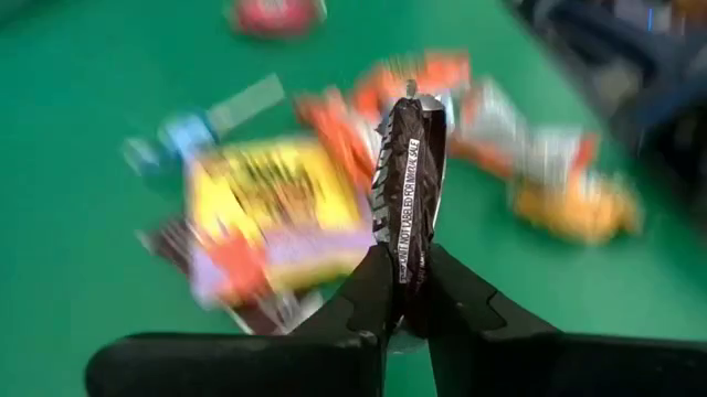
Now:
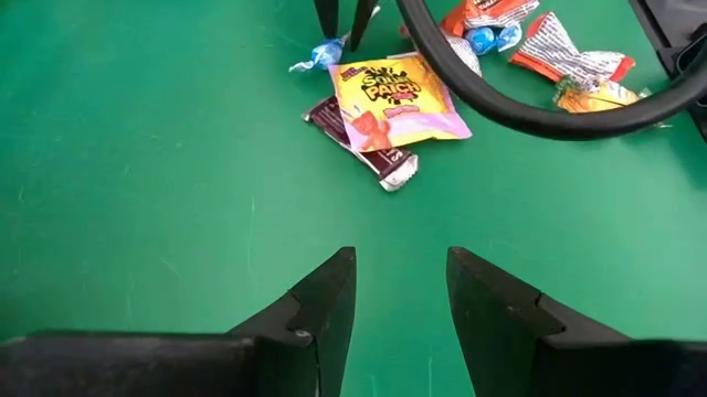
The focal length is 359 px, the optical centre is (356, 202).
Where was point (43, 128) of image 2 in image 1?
out of view
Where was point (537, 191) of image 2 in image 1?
hidden
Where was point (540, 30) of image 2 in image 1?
[478, 99]
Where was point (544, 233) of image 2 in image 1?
out of view
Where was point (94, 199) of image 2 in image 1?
out of view
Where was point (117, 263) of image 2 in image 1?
out of view
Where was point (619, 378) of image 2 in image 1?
on the gripper
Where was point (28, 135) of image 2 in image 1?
out of view
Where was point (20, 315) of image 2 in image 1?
out of view
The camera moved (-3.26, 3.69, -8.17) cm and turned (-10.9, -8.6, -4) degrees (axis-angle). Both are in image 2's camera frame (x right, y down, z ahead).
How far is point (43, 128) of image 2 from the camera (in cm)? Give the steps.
Match in image 1: out of view, so can't triangulate
Estimated depth ≈ 25.4 cm
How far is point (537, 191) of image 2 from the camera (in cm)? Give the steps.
Match in image 1: hidden, so can't triangulate
Estimated depth ≈ 22.1 cm
